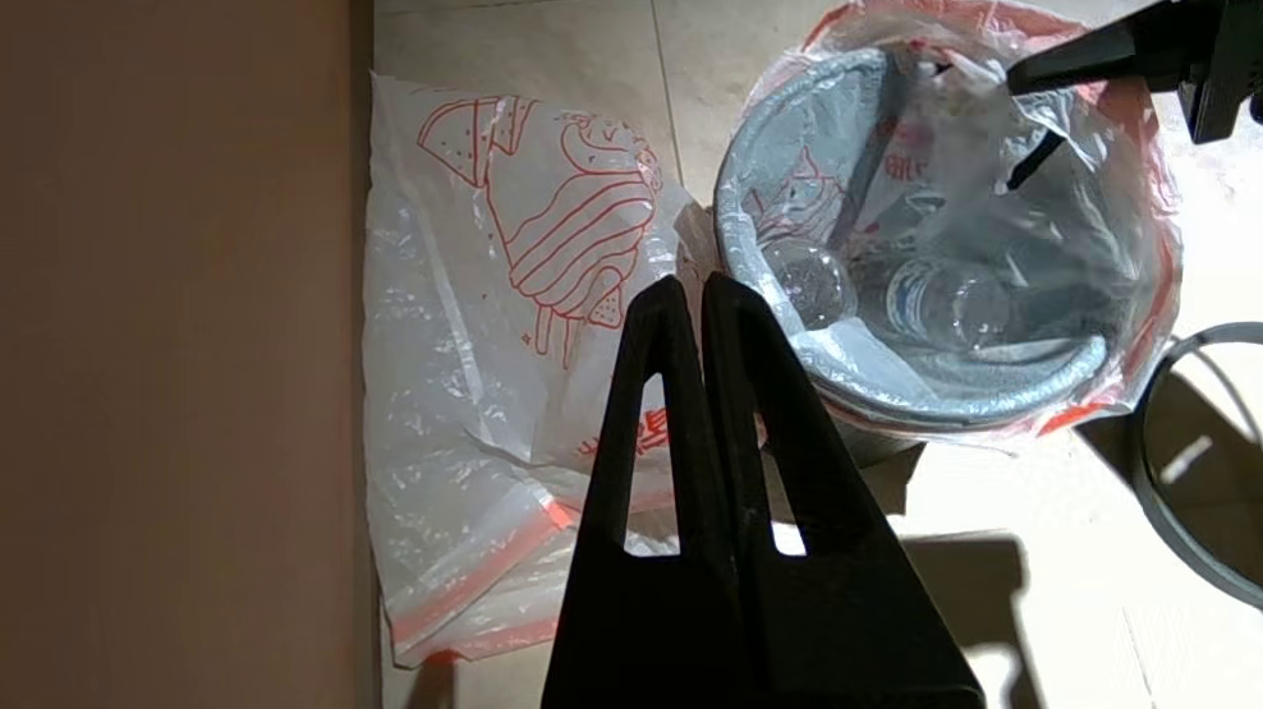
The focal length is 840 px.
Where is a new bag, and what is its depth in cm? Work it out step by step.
Location: (519, 294)
Edge pixels: (519, 648), (546, 102)
Span in pixels = sqrt((546 - 519)^2 + (648 - 102)^2) = 547 px
True span: about 42.0 cm
Distance = focal length * true span / span in pixels = 840 * 42.0 / 547 = 64.5 cm
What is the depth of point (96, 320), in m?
0.28
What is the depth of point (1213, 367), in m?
0.76
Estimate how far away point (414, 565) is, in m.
0.59
